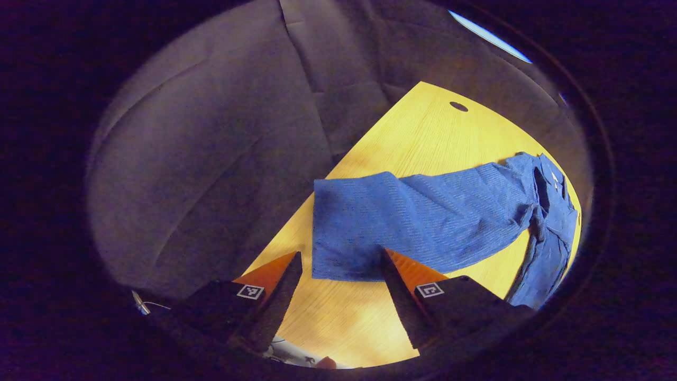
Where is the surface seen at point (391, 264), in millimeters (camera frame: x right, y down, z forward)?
(39, 58, 110)

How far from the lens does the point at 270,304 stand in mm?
64

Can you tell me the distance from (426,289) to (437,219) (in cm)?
11.2

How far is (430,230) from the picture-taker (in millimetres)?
151

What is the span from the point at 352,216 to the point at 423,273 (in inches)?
3.60

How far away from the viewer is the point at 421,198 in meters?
0.169

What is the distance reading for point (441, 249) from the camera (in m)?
0.137

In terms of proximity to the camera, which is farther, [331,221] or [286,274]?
[331,221]

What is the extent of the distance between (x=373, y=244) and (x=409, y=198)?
0.216 feet

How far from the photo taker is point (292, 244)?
0.519 feet

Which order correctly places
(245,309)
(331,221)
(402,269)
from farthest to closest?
1. (331,221)
2. (402,269)
3. (245,309)

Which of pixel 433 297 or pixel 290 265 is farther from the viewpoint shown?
pixel 290 265

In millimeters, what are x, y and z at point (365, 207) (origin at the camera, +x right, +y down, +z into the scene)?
(27, 15, 166)

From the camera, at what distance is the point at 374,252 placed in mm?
141

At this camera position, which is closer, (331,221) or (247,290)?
(247,290)

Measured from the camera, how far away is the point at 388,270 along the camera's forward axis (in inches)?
4.45

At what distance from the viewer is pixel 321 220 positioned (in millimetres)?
163

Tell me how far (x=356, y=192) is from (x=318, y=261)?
8.7 centimetres

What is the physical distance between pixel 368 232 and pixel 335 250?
0.120 ft

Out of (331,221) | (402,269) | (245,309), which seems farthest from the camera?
(331,221)

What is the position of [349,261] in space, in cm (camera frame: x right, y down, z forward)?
(1.0, 6.8, 13.9)

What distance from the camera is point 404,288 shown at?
0.079 meters

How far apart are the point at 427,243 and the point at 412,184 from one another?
0.245 ft
